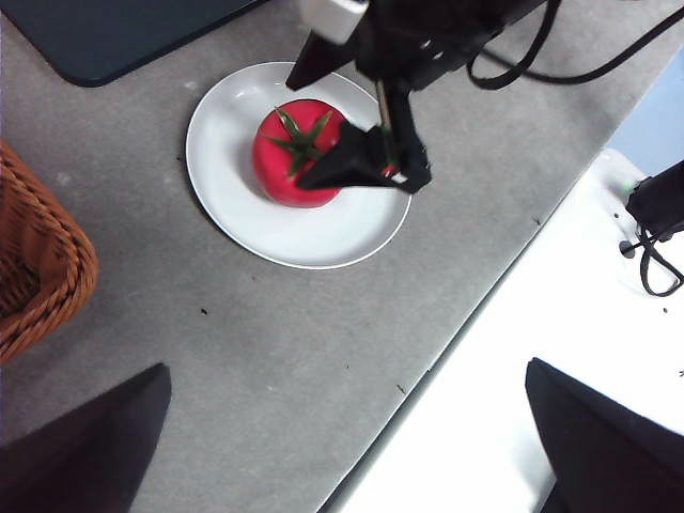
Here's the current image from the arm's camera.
1. Which way along the image's horizontal axis does the basket at (x=32, y=258) need to go to meet the tomato at (x=290, y=160)? Reply with left or right.
Right.
2. Which direction, right or left, gets the plate at (x=353, y=229) over to the basket at (x=32, y=258)?
Left.
3. Relative to the photo, should the basket at (x=32, y=258) be pushed down or up so it arrives at the tomato at (x=290, y=160)?
Up.
4. Is 0.12 meters of forward travel enough to carry the fingertips beyond the point where they line up with the plate at (x=353, y=229)? Yes or no?
No.
